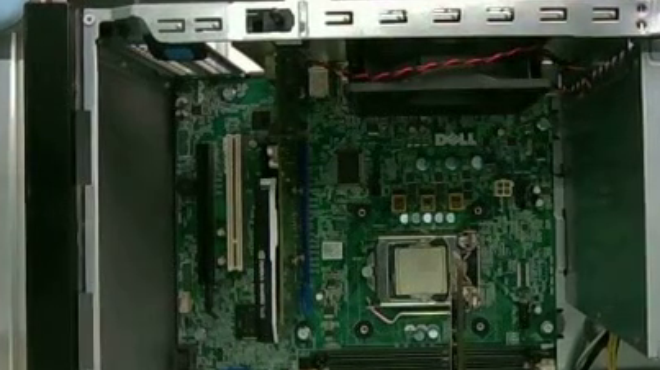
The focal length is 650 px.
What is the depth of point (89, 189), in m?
0.27
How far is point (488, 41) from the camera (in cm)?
28.5
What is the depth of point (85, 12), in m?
0.27
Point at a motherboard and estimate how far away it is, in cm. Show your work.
Pixel: (352, 243)
Endpoints: (178, 259), (553, 257)
Span in pixels = sqrt((553 - 178)^2 + (259 - 257)^2) = 375 px
True span: about 24.3 cm
Depth = focal length * true span / span in pixels = 650 * 24.3 / 375 = 42.1 cm
